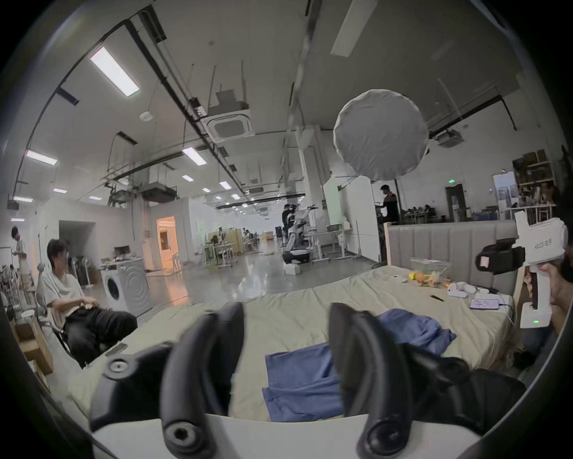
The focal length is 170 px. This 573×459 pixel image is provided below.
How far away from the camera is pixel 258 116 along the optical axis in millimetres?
5241

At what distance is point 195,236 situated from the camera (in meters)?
6.456

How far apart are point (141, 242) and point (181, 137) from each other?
14.667 feet

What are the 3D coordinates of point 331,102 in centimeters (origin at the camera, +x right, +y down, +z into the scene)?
(154.4, -444.4, 474.1)

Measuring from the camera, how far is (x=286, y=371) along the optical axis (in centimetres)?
43.7

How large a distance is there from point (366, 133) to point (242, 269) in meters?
4.428

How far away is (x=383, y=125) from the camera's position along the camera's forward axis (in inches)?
41.24

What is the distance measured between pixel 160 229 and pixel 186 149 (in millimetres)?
4406

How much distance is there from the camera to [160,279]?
419.9cm

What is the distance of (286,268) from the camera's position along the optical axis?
3609 millimetres

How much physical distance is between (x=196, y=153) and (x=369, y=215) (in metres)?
4.607

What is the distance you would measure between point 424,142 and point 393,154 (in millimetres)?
312

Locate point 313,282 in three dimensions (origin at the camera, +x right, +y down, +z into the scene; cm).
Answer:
(44.8, 87.0, 272.5)

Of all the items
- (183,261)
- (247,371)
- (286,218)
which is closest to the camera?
(247,371)

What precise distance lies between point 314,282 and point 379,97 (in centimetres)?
262.1

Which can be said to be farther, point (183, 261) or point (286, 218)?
point (183, 261)

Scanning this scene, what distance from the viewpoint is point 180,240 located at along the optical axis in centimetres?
620.3

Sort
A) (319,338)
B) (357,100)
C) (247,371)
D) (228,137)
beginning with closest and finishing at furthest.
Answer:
(247,371) → (319,338) → (357,100) → (228,137)

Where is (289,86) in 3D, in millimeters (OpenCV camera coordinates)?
(92, -4350, 3942)

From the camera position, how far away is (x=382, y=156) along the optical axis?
49.07 inches

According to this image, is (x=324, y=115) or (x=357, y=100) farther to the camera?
(x=324, y=115)

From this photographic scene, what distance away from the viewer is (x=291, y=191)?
303.56 inches

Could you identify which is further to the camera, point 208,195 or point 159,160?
point 208,195
